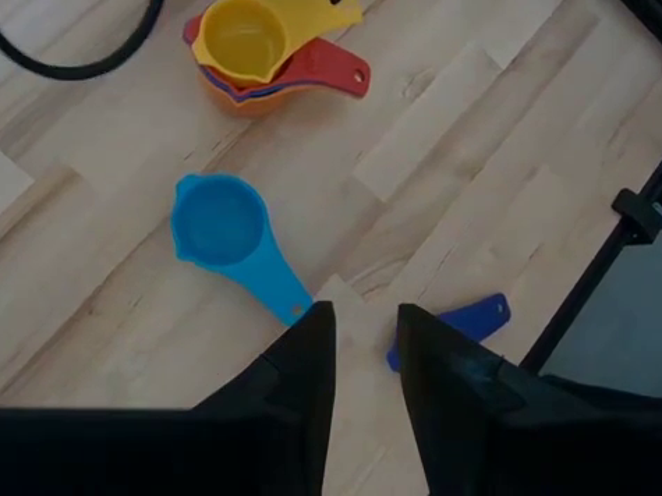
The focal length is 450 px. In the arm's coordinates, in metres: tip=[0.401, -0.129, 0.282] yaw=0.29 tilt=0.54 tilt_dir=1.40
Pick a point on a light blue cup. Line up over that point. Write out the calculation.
Light blue cup: pixel (225, 240)
Spot straight below the gripper: (259, 314)
Offset right in the picture ≈ -0.030 m
Offset up in the picture ≈ 0.059 m
Picture right, in the arm's axes = (cos(yaw), sin(yaw)) = (cos(0.29), sin(0.29)) = (0.958, 0.286)
Picture up, in the arm's axes = (-sin(yaw), cos(yaw)) = (-0.286, 0.958)
Move = offset right × picture right + offset up × picture up = -0.030 × (0.958, 0.286) + 0.059 × (-0.286, 0.958) = (-0.046, 0.048) m
New position = tip + move = (0.401, -0.129) + (-0.046, 0.048) = (0.355, -0.081) m
Distance to move = √((-0.046)² + 0.048²) = 0.066 m
Lined up before moving (within 0.02 m)? 0.066 ≥ 0.02, so no
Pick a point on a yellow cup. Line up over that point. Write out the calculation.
Yellow cup: pixel (259, 28)
Spot straight below the gripper: (259, 314)
Offset right in the picture ≈ -0.010 m
Offset up in the picture ≈ 0.219 m
Picture right, in the arm's axes = (cos(yaw), sin(yaw)) = (cos(0.29), sin(0.29)) = (0.958, 0.286)
Picture up, in the arm's axes = (-sin(yaw), cos(yaw)) = (-0.286, 0.958)
Move = offset right × picture right + offset up × picture up = -0.010 × (0.958, 0.286) + 0.219 × (-0.286, 0.958) = (-0.072, 0.207) m
New position = tip + move = (0.401, -0.129) + (-0.072, 0.207) = (0.329, 0.078) m
Distance to move = √((-0.072)² + 0.207²) = 0.219 m
Lined up before moving (within 0.02 m)? 0.219 ≥ 0.02, so no
